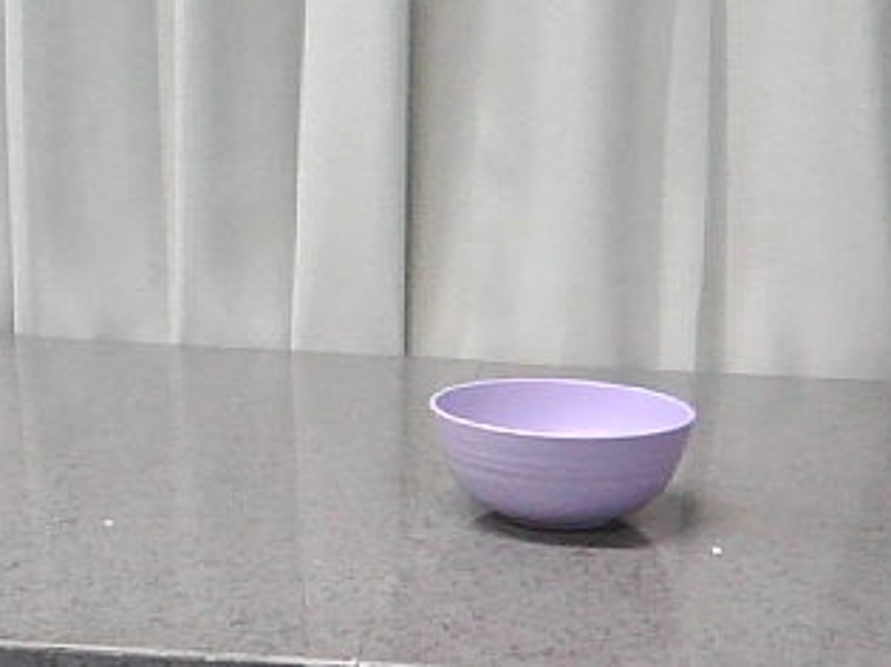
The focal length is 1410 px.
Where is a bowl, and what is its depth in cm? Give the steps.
Position in the image: (547, 450)
Edge pixels: (445, 453), (680, 453)
Span in pixels = 680 - 445 = 235 px
Physical span ≈ 11.3 cm
Depth = focal length × physical span / span in pixels = 1410 × 11.3 / 235 = 67.8 cm
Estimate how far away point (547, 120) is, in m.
1.10
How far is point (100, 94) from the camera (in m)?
1.12
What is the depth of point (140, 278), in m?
1.16
